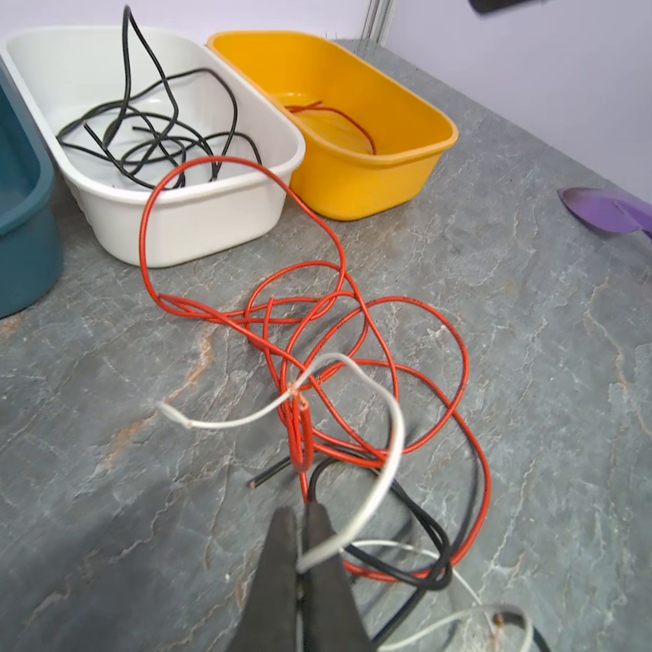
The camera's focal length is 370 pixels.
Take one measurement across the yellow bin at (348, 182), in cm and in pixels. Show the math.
Physical size ~ 23.4 cm
Opposite edges: (208, 46), (420, 189)
Size in the image = sqrt((420 - 208)**2 + (189 - 46)**2) = 256 px
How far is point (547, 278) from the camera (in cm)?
33.8
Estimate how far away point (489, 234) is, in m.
0.36
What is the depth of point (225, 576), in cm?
16.1
